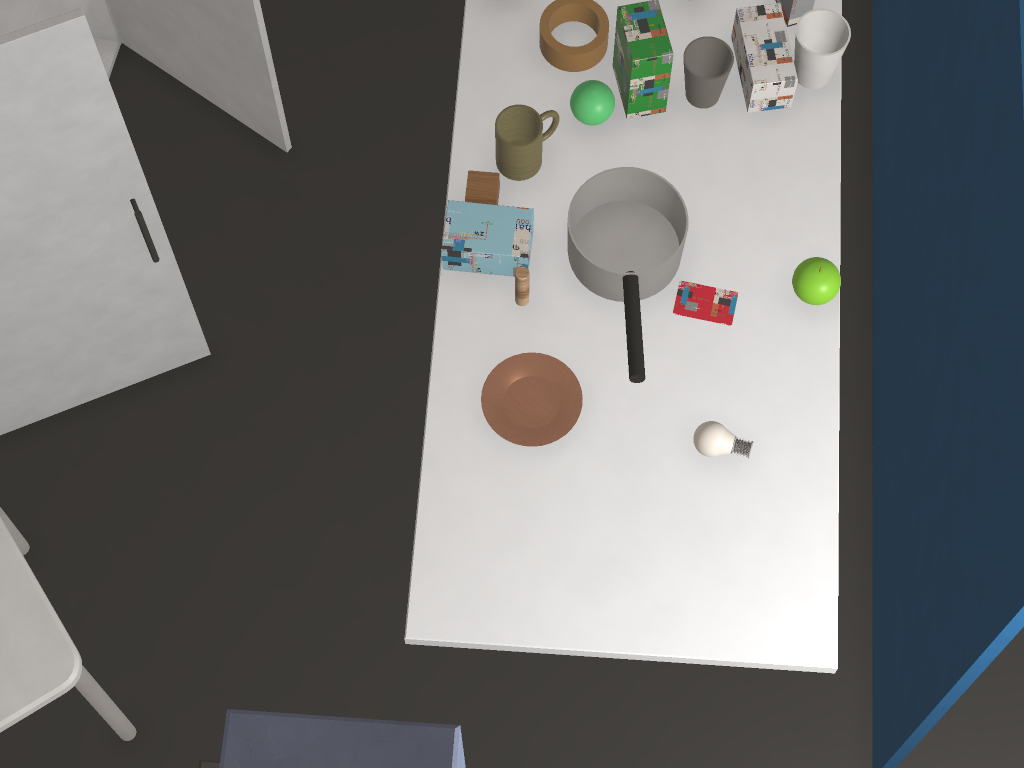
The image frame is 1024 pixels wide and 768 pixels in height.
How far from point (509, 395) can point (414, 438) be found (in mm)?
697

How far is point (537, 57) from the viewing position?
2.903 m

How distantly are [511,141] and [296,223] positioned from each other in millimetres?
789

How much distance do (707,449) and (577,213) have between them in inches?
15.84

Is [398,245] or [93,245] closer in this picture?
[93,245]

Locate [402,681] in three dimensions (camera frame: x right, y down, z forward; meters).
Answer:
(-0.182, 0.495, 3.191)

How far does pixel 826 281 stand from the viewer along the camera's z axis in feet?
8.828

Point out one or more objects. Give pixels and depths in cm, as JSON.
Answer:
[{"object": "card", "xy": [705, 303], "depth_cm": 274.3}, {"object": "plate", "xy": [531, 399], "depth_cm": 268.4}]

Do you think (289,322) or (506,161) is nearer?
(506,161)

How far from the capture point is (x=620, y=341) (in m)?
2.722

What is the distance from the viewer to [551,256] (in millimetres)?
2774

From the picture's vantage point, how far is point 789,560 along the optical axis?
2.596 metres

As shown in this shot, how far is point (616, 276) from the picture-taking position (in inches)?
105.03

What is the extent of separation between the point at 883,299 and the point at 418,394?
82.9 centimetres

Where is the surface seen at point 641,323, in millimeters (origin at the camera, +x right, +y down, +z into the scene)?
(177, -83, 2624)

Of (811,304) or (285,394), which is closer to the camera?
(811,304)

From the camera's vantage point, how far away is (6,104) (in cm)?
252.3

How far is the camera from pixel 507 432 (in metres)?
2.655
